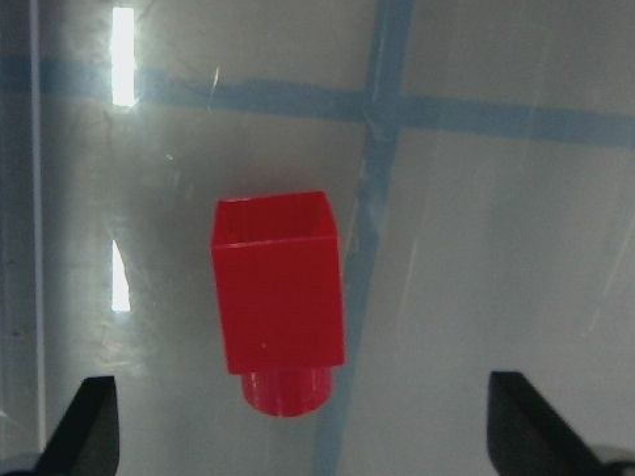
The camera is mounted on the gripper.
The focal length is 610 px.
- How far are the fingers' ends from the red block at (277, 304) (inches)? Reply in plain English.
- I'd put it at 1.1 inches.
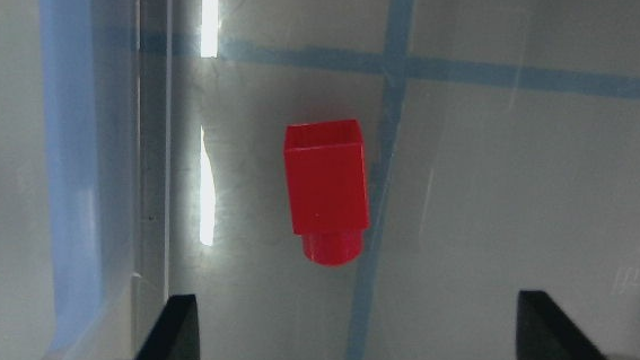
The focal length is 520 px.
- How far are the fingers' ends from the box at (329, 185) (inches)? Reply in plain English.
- I'd put it at 2.0 inches.
